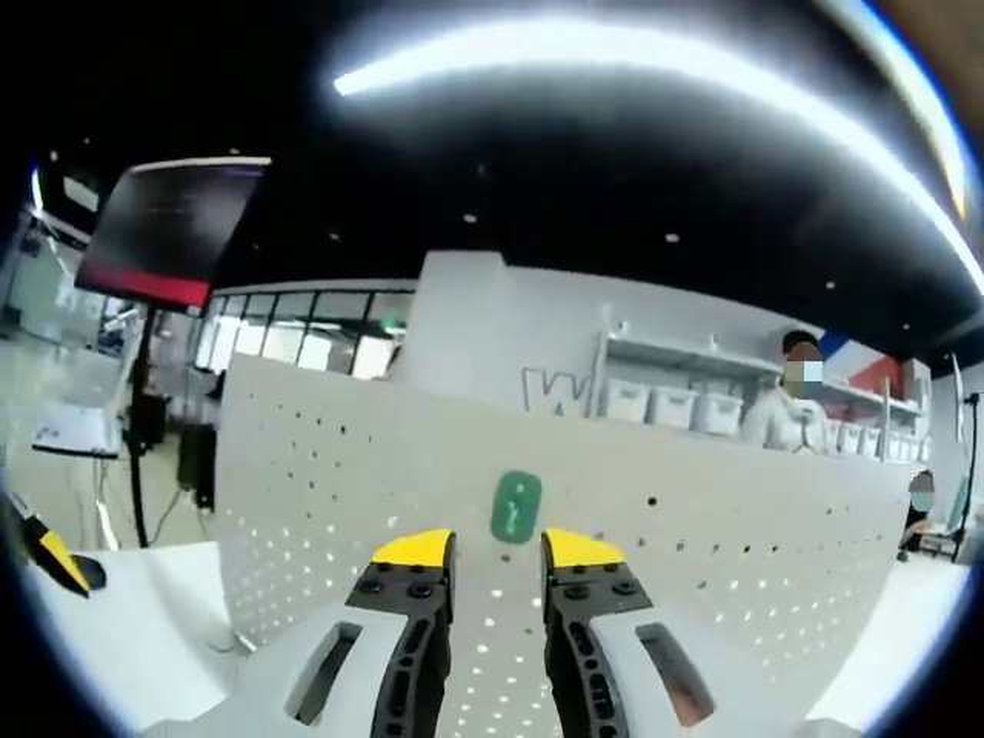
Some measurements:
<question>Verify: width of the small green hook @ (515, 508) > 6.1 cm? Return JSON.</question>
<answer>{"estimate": false}</answer>
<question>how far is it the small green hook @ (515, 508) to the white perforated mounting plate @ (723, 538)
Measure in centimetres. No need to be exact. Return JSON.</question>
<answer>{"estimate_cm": 13}</answer>
